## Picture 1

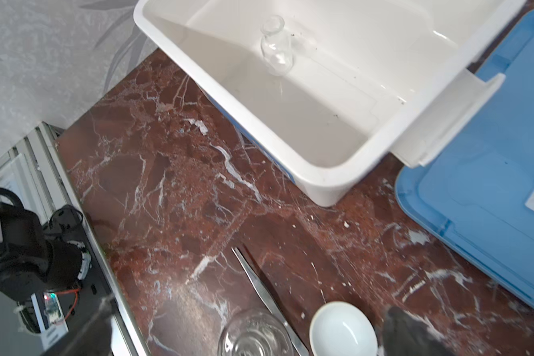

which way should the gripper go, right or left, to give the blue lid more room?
Left

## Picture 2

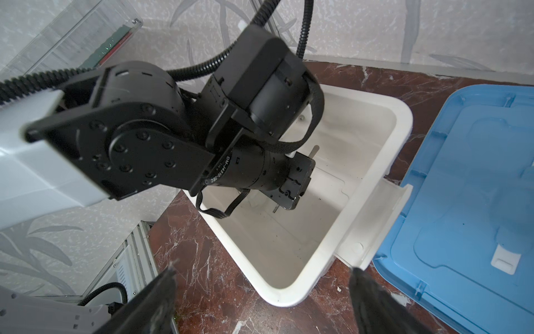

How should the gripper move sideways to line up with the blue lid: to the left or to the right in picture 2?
Right

